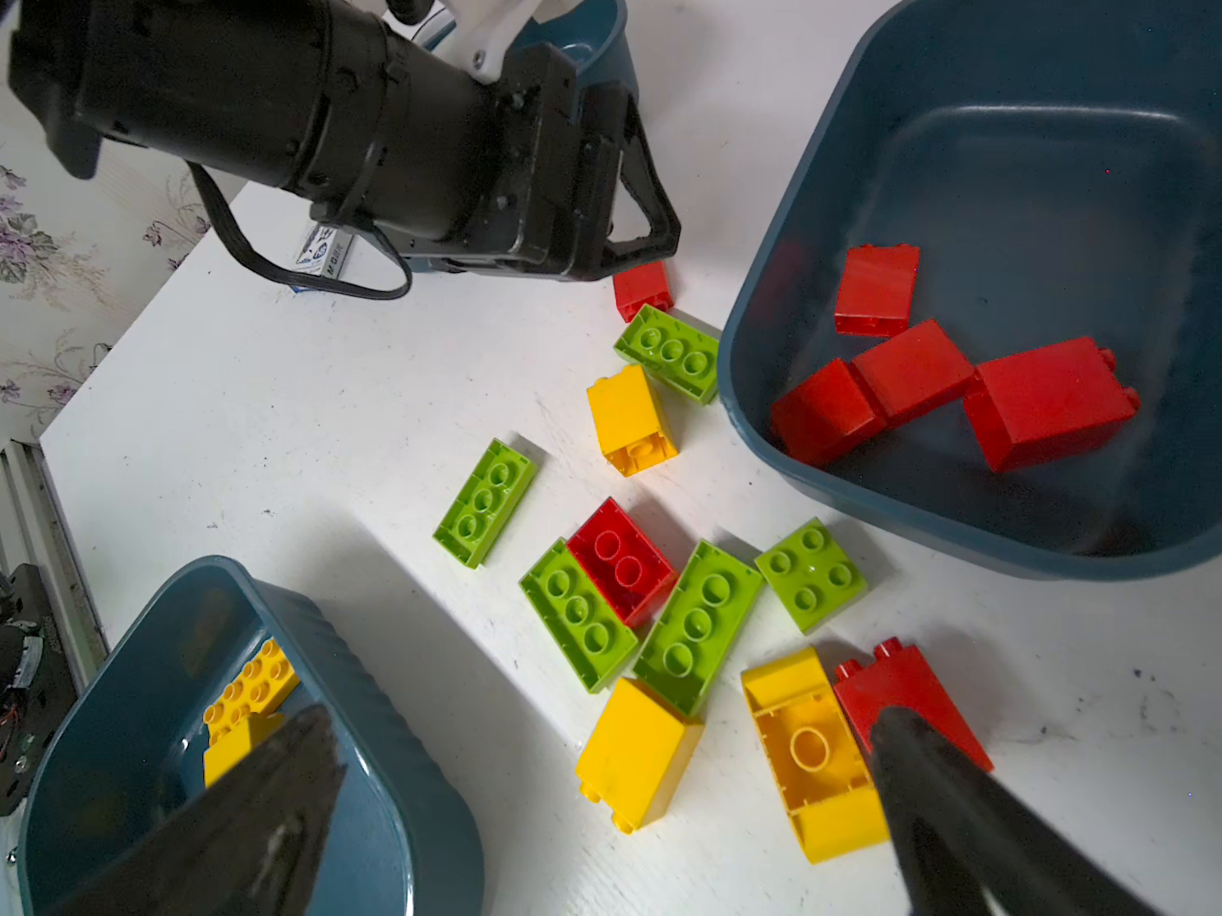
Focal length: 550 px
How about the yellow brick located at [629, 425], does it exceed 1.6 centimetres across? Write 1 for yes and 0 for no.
1
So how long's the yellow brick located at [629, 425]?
Approx. 4.8 centimetres.
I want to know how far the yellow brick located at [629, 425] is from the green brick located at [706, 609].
Approx. 8.7 centimetres.
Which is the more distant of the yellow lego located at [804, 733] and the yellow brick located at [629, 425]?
The yellow brick.
